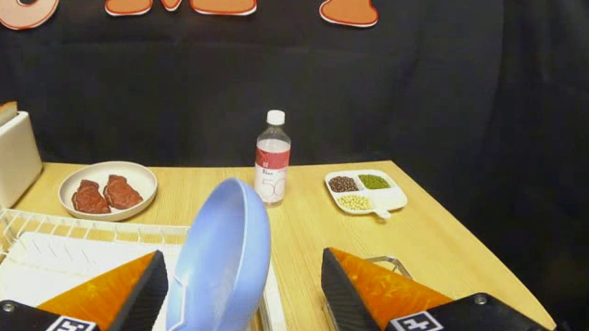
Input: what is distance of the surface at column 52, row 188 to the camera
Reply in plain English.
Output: Approximately 461 mm.
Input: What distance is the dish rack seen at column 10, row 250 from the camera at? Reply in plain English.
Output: Around 282 mm.
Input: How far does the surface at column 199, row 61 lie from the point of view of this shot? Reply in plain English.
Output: Roughly 598 mm from the viewpoint.
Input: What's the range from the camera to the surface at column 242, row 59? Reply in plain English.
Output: The depth is 616 mm.
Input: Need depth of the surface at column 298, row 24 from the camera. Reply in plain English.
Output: Roughly 603 mm.
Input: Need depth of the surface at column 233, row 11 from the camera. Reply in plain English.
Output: Somewhere near 557 mm.
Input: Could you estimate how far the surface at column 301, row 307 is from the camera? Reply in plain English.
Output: The surface at column 301, row 307 sits about 332 mm away.
